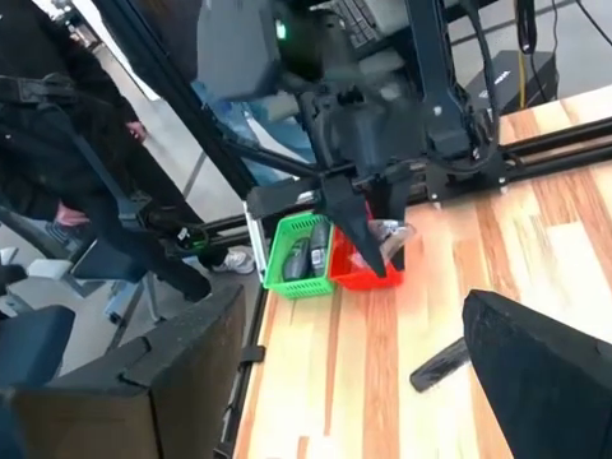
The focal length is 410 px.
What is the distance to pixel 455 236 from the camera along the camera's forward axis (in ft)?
2.098

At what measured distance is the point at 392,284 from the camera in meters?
0.630

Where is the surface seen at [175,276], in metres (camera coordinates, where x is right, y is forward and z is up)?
(-0.586, 1.872, -0.209)

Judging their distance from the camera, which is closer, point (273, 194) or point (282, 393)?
point (273, 194)

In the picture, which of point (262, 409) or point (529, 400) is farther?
point (262, 409)

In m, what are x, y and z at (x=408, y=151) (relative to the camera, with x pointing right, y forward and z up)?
(0.067, 0.270, 0.051)

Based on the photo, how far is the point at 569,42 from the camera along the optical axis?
2.173 m

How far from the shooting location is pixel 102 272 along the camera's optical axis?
73.49 inches

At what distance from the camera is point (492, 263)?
580 mm

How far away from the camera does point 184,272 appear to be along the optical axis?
1902mm

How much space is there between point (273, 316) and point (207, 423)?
24.52 inches

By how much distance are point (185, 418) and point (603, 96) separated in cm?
85.4

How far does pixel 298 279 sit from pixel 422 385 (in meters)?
0.239

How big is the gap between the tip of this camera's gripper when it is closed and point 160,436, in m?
0.060

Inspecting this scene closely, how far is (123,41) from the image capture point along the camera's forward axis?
56.4 centimetres

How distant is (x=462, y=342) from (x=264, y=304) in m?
0.337

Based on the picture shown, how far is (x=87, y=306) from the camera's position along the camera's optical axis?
1930 millimetres

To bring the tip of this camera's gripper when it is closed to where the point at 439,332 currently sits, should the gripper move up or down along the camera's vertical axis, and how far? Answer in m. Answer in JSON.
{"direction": "down", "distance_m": 0.118}

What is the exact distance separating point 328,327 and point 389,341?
0.102 m

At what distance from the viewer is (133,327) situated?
2.144 metres

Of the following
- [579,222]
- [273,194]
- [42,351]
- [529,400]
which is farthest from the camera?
[42,351]

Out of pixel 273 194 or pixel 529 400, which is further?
pixel 273 194

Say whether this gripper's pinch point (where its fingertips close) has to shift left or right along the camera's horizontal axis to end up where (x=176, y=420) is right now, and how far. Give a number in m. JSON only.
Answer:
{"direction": "left", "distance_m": 0.034}

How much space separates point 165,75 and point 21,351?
1.381m

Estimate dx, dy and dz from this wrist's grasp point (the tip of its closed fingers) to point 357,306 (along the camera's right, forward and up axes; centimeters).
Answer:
(6.7, 52.4, -9.9)

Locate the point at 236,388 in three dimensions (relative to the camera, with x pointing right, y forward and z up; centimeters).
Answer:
(-10.6, 63.2, -24.2)

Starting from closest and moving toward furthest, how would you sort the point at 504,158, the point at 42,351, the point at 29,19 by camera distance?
1. the point at 504,158
2. the point at 29,19
3. the point at 42,351
